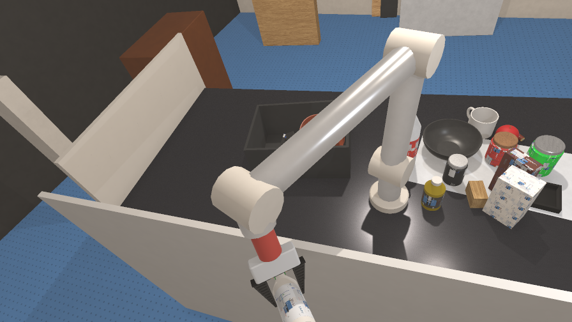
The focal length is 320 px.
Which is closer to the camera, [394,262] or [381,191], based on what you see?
[394,262]

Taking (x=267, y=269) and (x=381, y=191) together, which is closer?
(x=267, y=269)

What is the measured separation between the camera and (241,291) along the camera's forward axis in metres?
1.200

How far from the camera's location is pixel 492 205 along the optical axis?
3.179ft

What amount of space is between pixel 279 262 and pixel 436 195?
581 millimetres

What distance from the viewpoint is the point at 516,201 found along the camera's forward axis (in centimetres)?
88.7

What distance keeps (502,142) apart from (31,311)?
277.8 cm

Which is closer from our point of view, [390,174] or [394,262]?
[394,262]

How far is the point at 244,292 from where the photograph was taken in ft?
3.949

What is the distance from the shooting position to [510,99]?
1.312 meters

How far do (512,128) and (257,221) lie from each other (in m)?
1.042

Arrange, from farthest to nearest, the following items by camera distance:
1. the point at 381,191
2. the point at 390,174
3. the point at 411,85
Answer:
the point at 381,191, the point at 390,174, the point at 411,85

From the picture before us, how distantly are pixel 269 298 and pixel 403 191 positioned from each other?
1.977 ft

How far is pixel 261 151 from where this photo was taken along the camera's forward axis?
115.3cm

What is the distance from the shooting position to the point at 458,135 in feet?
3.987

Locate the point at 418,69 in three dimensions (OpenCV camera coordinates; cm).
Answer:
(30.1, -20.8, 72.1)

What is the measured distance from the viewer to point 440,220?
1025 millimetres

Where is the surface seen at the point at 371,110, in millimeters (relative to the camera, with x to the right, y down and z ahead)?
(187, -110, 695)

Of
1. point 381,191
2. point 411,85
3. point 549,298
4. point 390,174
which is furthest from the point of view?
point 381,191

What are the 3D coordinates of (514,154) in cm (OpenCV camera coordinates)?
(66.5, -1.9, 92.1)

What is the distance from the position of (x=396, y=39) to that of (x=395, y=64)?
0.077 m

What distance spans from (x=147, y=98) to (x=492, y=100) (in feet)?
4.869

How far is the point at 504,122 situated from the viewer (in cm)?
123.9
